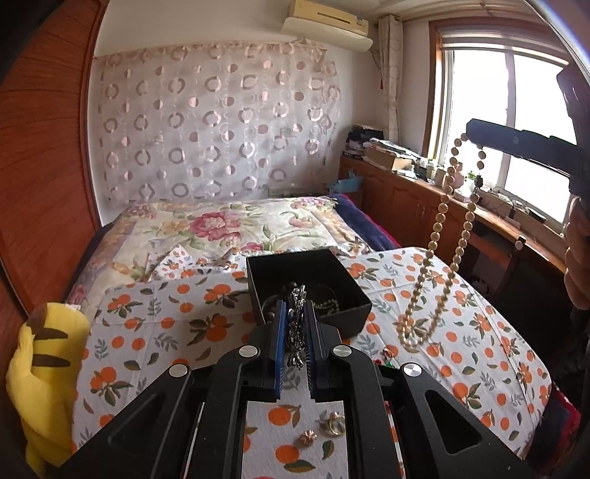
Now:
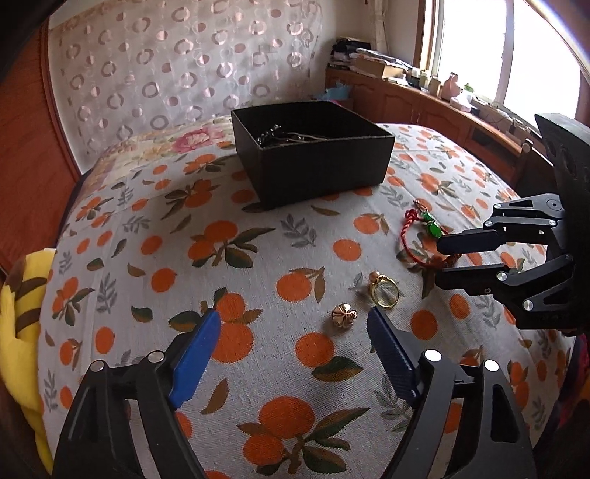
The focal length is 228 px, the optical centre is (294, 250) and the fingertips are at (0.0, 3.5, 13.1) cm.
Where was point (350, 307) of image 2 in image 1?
[313, 433]
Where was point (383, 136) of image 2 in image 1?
[362, 306]
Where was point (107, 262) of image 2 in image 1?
[143, 367]
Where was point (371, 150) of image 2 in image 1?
[350, 318]
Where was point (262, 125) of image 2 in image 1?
[269, 278]
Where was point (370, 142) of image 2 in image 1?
[350, 314]
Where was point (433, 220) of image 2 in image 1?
[394, 367]
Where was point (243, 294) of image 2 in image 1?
[246, 416]
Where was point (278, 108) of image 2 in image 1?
[284, 258]
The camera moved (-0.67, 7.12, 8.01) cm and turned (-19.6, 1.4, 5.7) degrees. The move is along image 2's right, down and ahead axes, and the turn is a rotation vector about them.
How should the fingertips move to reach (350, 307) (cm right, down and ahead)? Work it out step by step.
Same point in image 1: (313, 433)
Lens distortion: too large to triangulate
Depth by eye: about 13.4 cm
Right of the camera: about 3.4 cm
Down from the camera: about 3.5 cm
Offset = (right, down, depth) - fingertips = (3.4, 3.5, 13.4) - (0.0, 3.5, 13.1) = (3.4, 0.0, 0.3) cm
Between the fingers? maybe
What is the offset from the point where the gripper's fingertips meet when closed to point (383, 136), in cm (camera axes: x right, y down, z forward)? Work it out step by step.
Same point in image 1: (362, 306)
Lens distortion: too large to triangulate
Depth by eye: about 17.1 cm
Right of the camera: about 7.8 cm
Down from the camera: about -10.1 cm
Offset = (right, down, depth) - fingertips = (7.8, -10.1, 17.1) - (0.0, 3.5, 13.1) = (7.8, -13.6, 4.0) cm
Between the fingers? no
